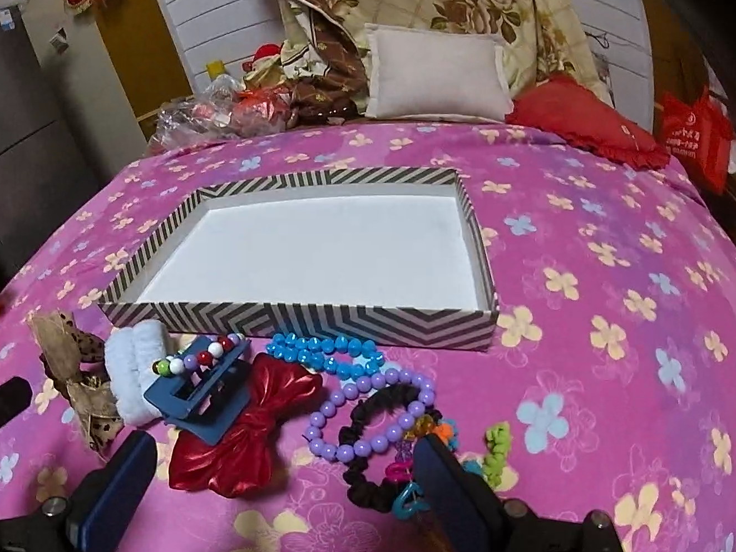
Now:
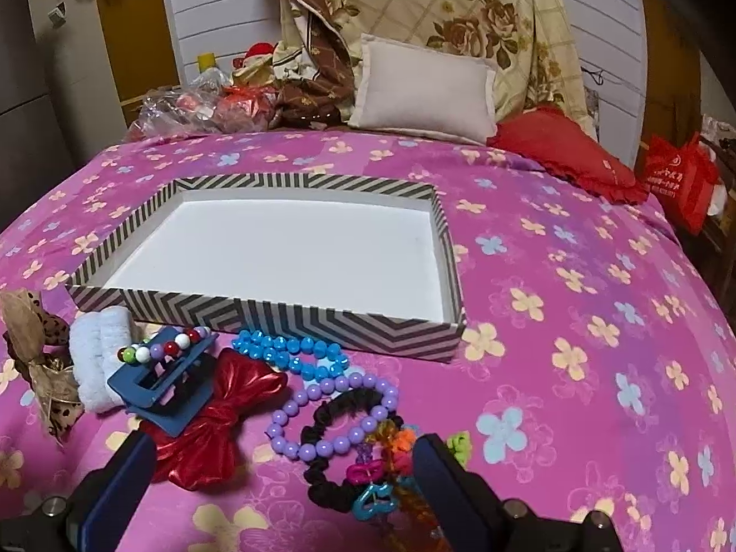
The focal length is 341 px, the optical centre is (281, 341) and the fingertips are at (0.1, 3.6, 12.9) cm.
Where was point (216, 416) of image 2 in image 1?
[253, 422]
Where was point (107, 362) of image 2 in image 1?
[142, 376]
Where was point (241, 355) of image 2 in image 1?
[276, 359]
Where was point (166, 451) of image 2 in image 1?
[205, 460]
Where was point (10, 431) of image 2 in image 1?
[53, 448]
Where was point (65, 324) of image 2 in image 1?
[100, 341]
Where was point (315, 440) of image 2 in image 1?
[353, 441]
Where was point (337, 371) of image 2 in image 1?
[373, 368]
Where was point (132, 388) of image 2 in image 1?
[168, 400]
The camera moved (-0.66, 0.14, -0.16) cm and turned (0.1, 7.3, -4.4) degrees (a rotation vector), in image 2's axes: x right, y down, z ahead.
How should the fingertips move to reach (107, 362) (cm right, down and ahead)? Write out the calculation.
Match in image 1: (142, 376)
Lens distortion: too large to triangulate
Estimated depth ≈ 21.0 cm
Right of the camera ≈ -11.8 cm
Down from the camera ≈ 1.4 cm
Offset = (right, down, depth) - fingertips = (-11.8, 1.4, 21.0) - (0.1, 3.6, 12.9) = (-11.9, -2.2, 8.1) cm
Between the fingers? no
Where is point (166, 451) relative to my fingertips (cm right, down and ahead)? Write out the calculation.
Match in image 1: (205, 460)
Lens distortion: too large to triangulate
Estimated depth ≈ 17.5 cm
Right of the camera ≈ -6.4 cm
Down from the camera ≈ 6.1 cm
Offset = (right, down, depth) - fingertips = (-6.4, 6.1, 17.5) - (0.1, 3.6, 12.9) = (-6.5, 2.5, 4.6) cm
Between the fingers? no
